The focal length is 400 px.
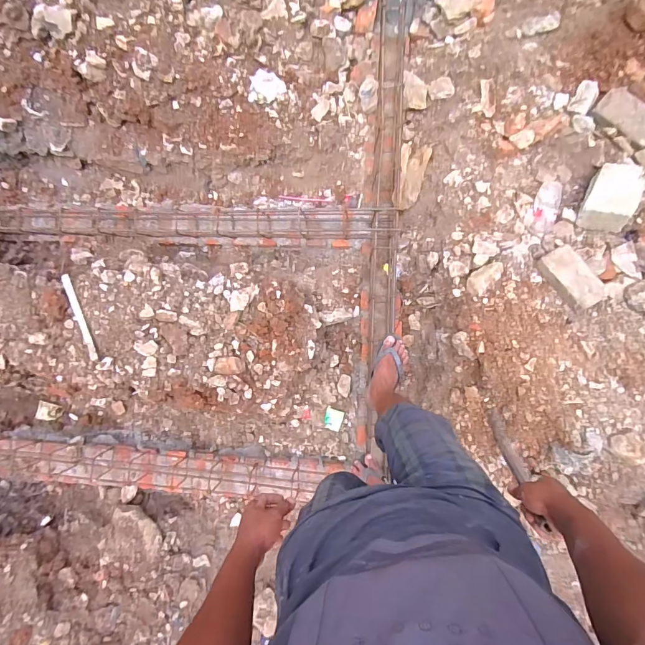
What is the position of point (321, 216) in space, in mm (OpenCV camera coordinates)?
(-4, -405, 1539)

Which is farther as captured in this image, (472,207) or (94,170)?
(94,170)

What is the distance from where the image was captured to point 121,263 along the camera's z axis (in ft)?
4.37

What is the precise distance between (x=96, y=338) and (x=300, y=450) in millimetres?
807

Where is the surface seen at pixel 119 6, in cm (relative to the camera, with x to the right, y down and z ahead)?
(-64.2, -99.8, 127.5)

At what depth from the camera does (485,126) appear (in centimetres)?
139.7

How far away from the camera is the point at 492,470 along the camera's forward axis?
4.353 ft

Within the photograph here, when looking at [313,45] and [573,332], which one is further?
[313,45]

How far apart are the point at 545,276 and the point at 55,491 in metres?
1.94

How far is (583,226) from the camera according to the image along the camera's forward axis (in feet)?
4.18

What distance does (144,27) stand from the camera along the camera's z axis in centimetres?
131.0

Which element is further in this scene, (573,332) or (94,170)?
(94,170)

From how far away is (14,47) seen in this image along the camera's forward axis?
1.31 m

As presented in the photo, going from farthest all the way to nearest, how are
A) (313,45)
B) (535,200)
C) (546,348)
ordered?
(313,45) > (535,200) > (546,348)

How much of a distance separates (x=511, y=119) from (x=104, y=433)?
1.91 meters

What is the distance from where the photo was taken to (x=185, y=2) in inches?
53.24

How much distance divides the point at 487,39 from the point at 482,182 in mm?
557

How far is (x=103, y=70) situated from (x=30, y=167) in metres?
0.58

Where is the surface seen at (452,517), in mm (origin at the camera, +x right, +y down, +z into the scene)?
(171, 256, 529)

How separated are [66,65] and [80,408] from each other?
4.002 ft

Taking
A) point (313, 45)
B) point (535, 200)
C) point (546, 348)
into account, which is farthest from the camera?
point (313, 45)

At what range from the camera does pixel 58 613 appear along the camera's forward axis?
122.1 centimetres

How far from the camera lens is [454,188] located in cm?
138.1
